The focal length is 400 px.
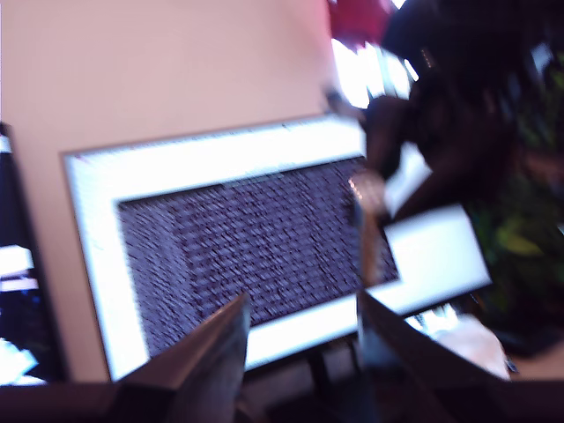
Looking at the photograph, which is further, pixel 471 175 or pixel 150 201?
pixel 150 201

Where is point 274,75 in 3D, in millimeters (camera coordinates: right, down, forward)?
(-35, -280, 772)

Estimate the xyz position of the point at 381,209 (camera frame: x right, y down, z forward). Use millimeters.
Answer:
(42, -5, 190)

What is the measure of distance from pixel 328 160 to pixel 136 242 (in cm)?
29.2

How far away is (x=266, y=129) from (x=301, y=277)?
0.222 metres

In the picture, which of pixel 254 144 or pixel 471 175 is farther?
pixel 254 144

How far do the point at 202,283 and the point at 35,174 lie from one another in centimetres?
31.6

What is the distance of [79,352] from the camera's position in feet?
1.826

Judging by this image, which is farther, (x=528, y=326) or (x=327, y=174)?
(x=528, y=326)

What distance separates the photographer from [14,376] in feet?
1.530

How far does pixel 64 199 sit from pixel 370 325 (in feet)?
1.986

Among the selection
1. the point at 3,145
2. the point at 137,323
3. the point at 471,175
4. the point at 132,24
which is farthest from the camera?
the point at 132,24

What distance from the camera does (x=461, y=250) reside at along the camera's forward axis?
0.625m

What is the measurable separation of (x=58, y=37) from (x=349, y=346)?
71.5 centimetres

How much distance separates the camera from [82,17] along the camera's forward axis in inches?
26.35

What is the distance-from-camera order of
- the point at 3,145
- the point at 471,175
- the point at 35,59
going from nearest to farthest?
the point at 471,175 → the point at 3,145 → the point at 35,59

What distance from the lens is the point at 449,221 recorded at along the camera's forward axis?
630 mm

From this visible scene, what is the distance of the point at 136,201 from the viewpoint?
0.508 m

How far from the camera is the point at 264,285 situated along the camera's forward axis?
0.524m

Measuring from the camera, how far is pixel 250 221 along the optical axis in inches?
21.34

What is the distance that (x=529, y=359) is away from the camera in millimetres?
598

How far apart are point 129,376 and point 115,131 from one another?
2.099 feet

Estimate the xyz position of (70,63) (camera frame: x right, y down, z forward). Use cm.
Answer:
(-35.7, -25.2, 64.6)
